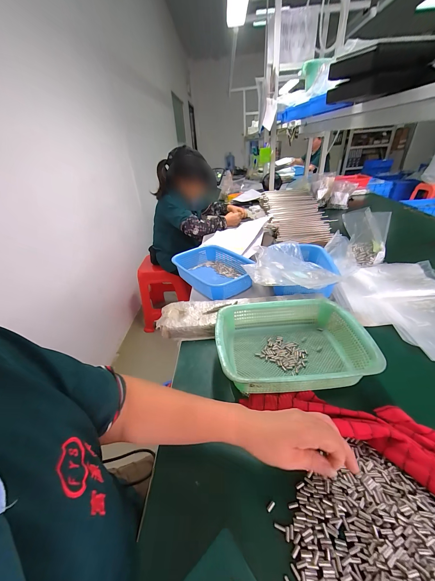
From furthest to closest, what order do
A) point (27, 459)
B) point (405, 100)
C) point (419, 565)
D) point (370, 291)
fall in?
point (370, 291) > point (405, 100) > point (419, 565) > point (27, 459)

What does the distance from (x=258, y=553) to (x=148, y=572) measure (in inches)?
5.18

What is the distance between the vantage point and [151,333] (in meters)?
1.755

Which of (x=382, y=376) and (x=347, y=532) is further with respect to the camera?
(x=382, y=376)

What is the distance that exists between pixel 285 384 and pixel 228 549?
0.220 metres

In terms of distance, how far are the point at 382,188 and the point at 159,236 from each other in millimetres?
2046

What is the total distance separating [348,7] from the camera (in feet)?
4.380

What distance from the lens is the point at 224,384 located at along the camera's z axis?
501mm

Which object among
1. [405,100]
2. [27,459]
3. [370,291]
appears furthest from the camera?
[370,291]

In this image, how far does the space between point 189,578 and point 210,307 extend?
1.528ft

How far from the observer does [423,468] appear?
0.304 meters

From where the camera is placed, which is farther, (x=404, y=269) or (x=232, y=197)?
(x=232, y=197)

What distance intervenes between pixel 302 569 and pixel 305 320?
0.421 metres

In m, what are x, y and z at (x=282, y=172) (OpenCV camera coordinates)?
(0.709, -1.277, 2.467)

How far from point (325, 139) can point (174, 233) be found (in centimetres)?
113.7

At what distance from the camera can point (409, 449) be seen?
320 millimetres

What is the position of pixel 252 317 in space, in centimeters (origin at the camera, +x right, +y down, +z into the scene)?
(8.7, 6.8, 57.0)

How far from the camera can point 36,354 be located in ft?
0.763

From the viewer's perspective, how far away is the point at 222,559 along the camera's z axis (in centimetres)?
27.3

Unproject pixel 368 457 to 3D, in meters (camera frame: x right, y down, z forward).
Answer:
(0.227, 0.252, 0.344)

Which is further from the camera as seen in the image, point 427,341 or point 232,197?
point 232,197

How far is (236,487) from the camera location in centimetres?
32.9

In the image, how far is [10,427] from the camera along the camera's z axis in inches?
6.99
